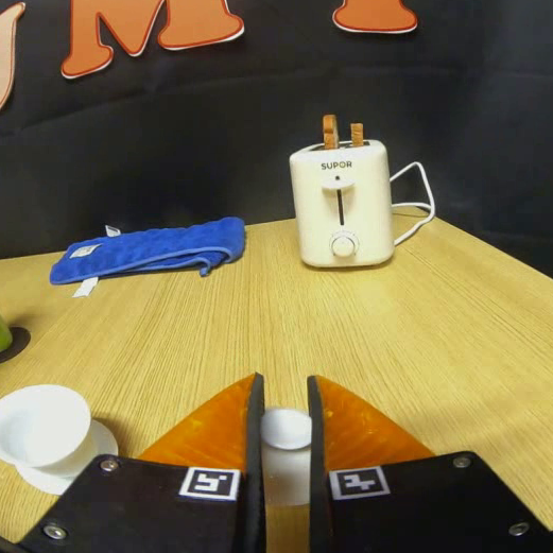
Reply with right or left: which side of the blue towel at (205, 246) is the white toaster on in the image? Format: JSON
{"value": "right"}
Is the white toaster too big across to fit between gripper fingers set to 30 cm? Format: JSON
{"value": false}
